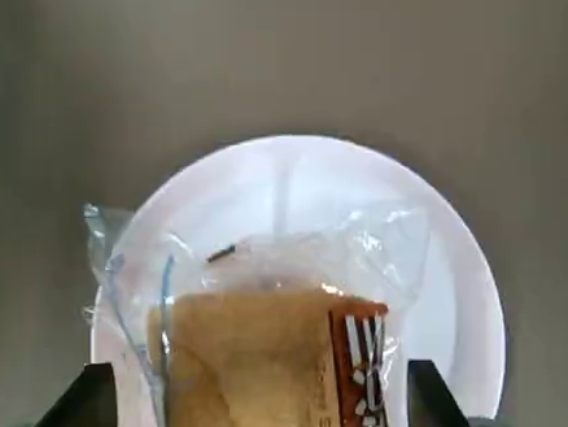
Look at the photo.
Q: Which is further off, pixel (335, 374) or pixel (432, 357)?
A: pixel (432, 357)
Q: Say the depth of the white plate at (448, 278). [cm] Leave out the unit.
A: 23.6
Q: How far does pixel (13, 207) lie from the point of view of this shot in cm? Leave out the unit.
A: 25.9
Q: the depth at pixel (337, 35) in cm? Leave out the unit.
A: 25.5
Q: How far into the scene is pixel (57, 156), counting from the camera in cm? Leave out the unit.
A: 25.9
